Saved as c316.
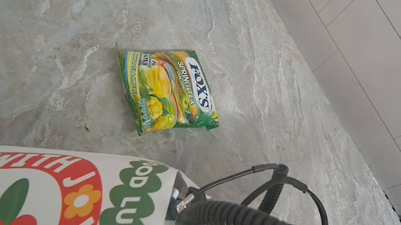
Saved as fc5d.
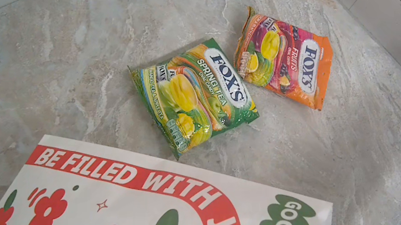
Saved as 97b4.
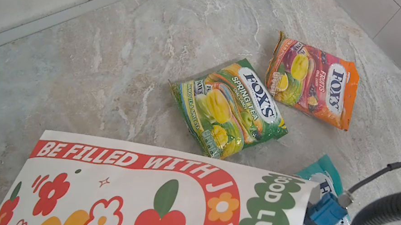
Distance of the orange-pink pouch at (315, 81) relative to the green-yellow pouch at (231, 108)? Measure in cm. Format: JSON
{"estimate_cm": 16.5}
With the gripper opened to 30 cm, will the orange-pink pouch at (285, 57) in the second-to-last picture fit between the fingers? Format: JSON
{"estimate": true}
